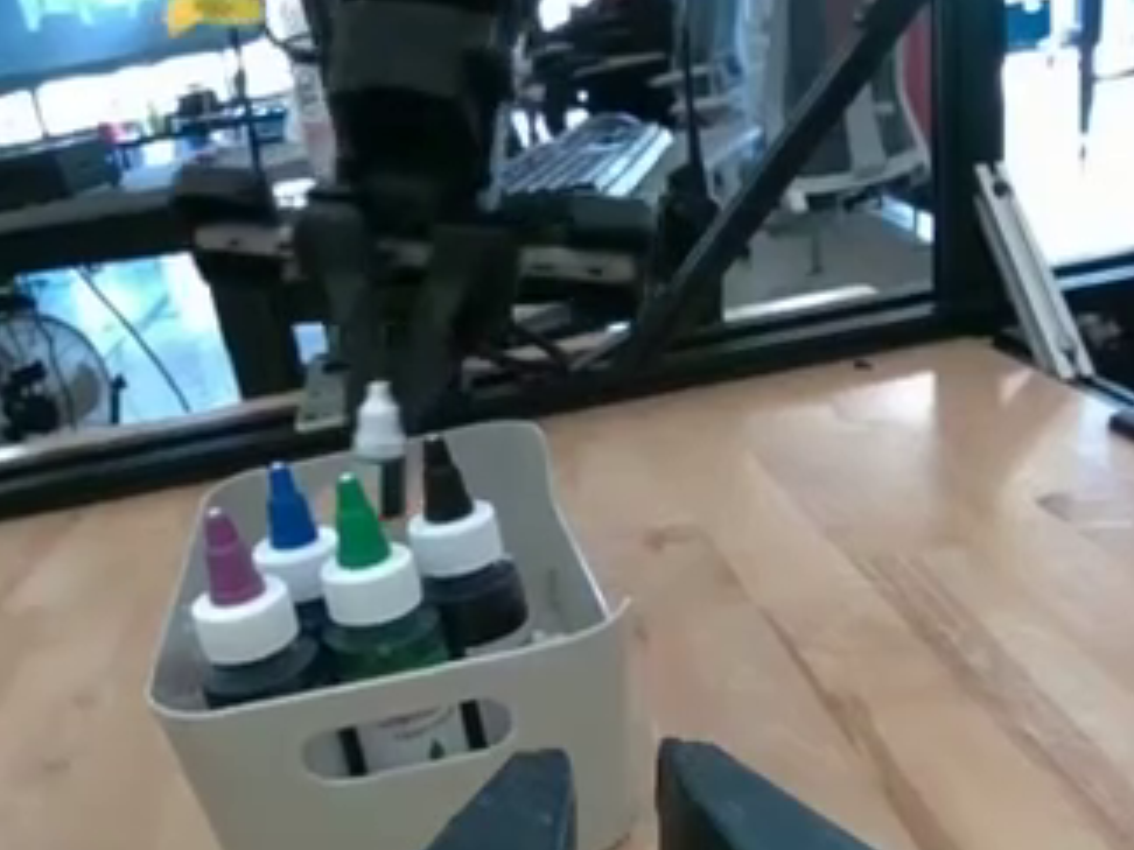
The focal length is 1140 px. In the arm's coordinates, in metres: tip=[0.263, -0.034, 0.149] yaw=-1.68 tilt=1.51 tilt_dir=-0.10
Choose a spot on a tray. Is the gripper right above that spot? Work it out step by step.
Tray: pixel (386, 792)
Where the gripper would land: below the image
Offset right in the image ≈ -0.062 m
Offset up in the image ≈ 0.176 m
Image right, in the arm's axes = (cos(yaw), sin(yaw)) = (cos(-1.68), sin(-1.68)) = (-0.109, -0.994)
Image up, in the arm's axes = (-sin(yaw), cos(yaw)) = (0.994, -0.109)
Move = offset right × image right + offset up × image up = -0.062 × (-0.109, -0.994) + 0.176 × (0.994, -0.109) = (0.182, 0.042) m
New position = tip + move = (0.263, -0.034) + (0.182, 0.042) = (0.445, 0.008) m
Distance to move = √(0.182² + 0.042²) = 0.187 m
Lined up (within 0.02 m)? 0.187 ≥ 0.02, so no
